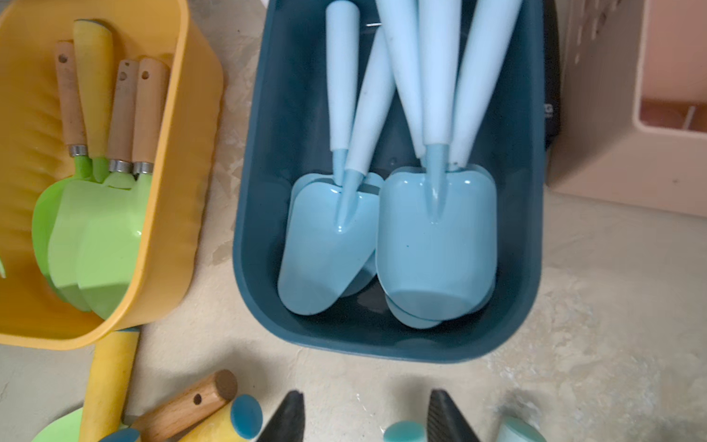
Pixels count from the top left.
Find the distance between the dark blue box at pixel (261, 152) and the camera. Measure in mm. 203 millimetres
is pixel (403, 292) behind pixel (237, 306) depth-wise no
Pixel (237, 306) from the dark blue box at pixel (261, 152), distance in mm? 115 millimetres
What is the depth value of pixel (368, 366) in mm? 221 millimetres
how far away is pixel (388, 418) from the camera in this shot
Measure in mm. 211 millimetres
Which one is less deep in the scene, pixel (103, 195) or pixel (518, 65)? pixel (518, 65)
